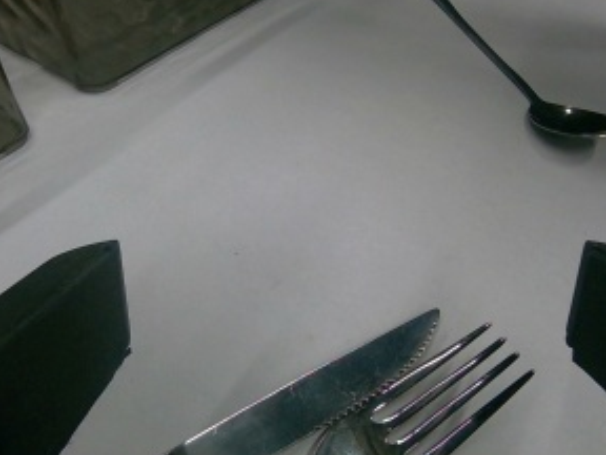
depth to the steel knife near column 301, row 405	0.127 m
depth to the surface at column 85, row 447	0.118 m
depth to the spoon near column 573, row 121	0.212 m
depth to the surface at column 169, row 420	0.124 m
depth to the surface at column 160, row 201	0.171 m
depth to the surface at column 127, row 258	0.154 m
